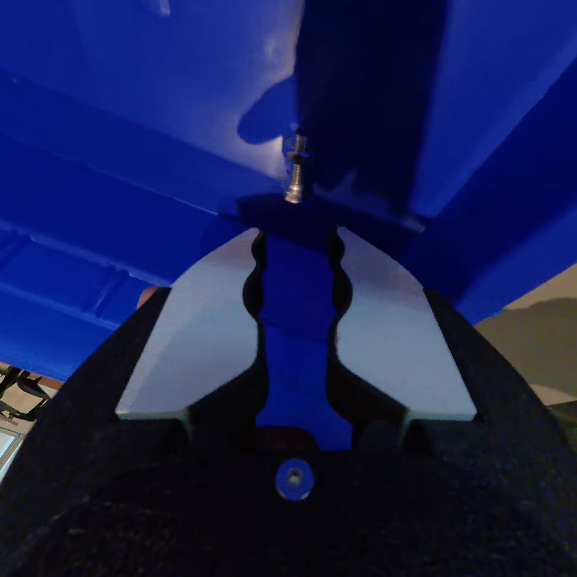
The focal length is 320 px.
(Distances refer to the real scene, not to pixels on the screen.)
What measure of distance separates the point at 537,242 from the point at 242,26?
4.58 inches

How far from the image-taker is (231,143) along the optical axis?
0.14m

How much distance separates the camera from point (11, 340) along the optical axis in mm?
138

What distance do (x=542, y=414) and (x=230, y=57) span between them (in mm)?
140

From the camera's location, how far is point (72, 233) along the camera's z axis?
0.522ft

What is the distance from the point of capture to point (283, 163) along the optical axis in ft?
0.47

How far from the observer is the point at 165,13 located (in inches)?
4.20

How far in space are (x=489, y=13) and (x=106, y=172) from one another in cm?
18.4

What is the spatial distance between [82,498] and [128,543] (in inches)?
0.51

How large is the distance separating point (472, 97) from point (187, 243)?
141mm

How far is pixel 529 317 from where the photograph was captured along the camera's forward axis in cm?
18.7

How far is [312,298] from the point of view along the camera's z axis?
17.3 centimetres

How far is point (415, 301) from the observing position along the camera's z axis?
9.1cm

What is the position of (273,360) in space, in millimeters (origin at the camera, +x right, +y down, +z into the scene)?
(-6, 32, 154)

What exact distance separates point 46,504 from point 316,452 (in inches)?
1.68

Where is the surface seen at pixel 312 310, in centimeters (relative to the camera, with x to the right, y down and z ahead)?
(1.3, 1.1, 17.0)

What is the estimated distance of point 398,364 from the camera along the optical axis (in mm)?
74

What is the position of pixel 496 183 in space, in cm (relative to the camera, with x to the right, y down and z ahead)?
(7.3, -3.7, 10.8)
